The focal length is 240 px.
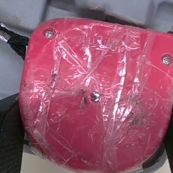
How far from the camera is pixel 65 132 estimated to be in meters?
0.083

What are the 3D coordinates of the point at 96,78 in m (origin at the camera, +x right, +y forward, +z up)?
(0.004, 0.084, 0.003)

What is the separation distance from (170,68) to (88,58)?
0.031 meters

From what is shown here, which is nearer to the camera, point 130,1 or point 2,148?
point 2,148

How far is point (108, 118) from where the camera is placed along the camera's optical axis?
83mm

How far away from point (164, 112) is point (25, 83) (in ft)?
0.171

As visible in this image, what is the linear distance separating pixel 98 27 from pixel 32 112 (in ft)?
0.130

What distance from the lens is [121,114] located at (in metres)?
0.083

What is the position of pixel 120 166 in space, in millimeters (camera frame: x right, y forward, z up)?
(12, 84, -29)

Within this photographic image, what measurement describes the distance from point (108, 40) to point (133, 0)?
0.024 meters

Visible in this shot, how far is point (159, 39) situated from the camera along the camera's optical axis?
90 millimetres

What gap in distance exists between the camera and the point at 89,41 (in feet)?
0.284

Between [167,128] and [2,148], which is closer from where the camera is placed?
[2,148]

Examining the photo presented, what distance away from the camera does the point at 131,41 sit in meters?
0.088

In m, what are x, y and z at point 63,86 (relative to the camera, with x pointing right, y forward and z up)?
(-0.008, 0.083, 0.000)

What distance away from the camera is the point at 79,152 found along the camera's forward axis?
8.3cm

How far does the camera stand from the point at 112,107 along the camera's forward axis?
0.083 meters

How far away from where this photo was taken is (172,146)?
0.091 metres

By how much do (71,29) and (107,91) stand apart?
0.027m

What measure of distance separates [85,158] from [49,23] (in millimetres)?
52
